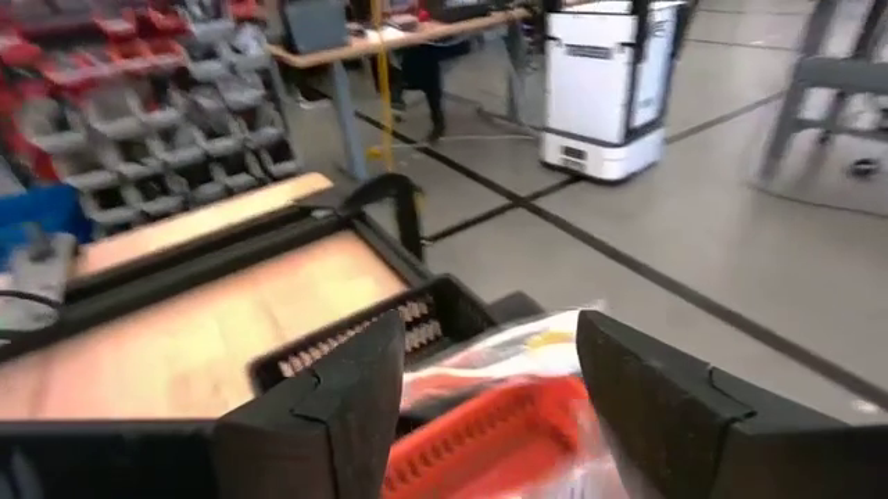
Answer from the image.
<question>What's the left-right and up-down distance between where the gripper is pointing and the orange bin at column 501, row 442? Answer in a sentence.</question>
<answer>To face the orange bin head-on, the hand should translate 21 mm right and 136 mm down.</answer>
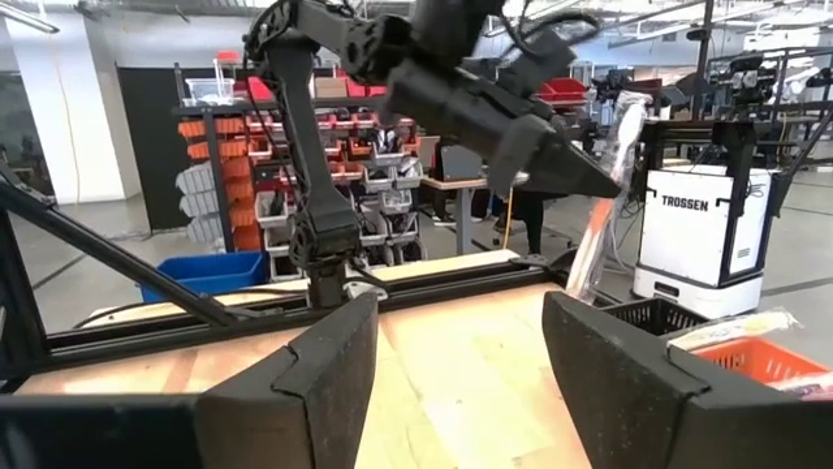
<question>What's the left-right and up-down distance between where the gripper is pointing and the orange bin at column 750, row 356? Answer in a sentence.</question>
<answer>To face the orange bin at column 750, row 356 head-on, the hand should translate 301 mm right and 188 mm down.</answer>
